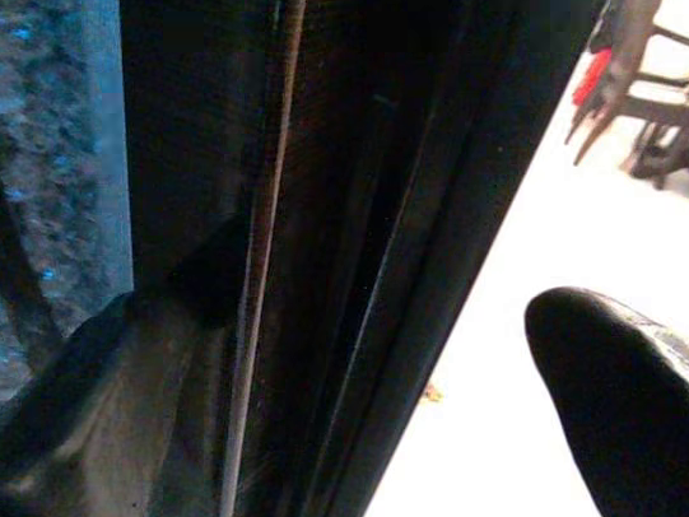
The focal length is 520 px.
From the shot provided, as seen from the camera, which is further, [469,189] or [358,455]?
[358,455]

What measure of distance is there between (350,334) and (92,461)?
2.86 inches

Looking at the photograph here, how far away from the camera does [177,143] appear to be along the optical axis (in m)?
0.084

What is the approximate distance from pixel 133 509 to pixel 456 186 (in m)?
0.074

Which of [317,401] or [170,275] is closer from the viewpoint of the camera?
[170,275]

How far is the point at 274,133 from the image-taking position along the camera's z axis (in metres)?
0.081

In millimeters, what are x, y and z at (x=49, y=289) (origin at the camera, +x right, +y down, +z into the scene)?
(-63, 7, 107)

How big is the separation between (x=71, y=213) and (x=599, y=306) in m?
0.098

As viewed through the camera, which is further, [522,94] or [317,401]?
[317,401]

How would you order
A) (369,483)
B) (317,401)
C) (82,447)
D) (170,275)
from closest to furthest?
(82,447)
(170,275)
(317,401)
(369,483)

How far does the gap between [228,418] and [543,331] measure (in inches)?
2.85

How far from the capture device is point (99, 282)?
0.356 feet

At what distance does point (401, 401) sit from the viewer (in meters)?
0.136

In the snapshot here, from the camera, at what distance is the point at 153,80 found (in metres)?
0.079

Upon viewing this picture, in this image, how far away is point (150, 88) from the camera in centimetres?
7.9

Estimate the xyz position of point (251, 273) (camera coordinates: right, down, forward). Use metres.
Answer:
(-0.017, 0.003, 0.094)

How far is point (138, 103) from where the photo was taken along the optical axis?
0.266 feet

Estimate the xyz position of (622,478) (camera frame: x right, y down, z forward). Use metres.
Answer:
(0.039, 0.031, 0.073)

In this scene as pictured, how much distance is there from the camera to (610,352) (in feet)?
0.259

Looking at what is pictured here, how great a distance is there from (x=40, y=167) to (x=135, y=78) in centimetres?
3.1

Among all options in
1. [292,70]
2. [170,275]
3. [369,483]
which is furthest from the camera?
[369,483]

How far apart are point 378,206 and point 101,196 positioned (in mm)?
54

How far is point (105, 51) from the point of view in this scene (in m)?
0.084
